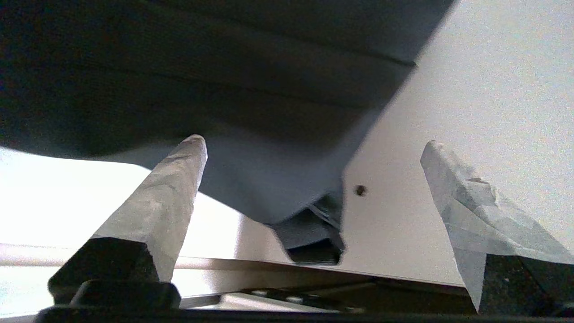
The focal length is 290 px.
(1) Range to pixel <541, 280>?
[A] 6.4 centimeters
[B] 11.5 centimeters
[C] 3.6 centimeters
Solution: [A]
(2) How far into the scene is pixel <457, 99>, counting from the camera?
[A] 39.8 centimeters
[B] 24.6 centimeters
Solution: [B]
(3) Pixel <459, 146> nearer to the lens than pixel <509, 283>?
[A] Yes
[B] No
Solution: [B]
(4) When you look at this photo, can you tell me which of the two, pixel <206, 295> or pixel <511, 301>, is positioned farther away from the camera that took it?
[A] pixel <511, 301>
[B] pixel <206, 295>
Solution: [B]
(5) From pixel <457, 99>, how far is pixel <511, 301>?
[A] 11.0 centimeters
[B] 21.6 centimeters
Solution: [B]
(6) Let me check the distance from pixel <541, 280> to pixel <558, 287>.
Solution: 0.3 centimeters.
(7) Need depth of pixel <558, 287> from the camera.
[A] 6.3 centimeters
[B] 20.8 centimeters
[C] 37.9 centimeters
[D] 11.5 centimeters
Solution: [A]
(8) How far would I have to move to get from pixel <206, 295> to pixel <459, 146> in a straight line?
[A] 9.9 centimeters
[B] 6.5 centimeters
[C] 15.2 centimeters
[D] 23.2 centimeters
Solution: [D]
